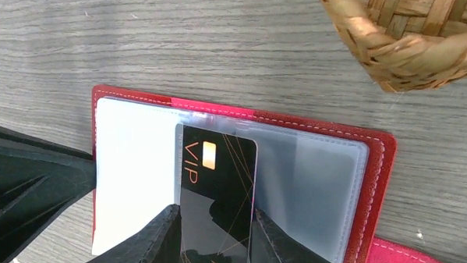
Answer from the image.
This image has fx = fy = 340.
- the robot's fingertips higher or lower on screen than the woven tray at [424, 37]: lower
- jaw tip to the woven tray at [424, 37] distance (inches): 4
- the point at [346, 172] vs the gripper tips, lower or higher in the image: higher
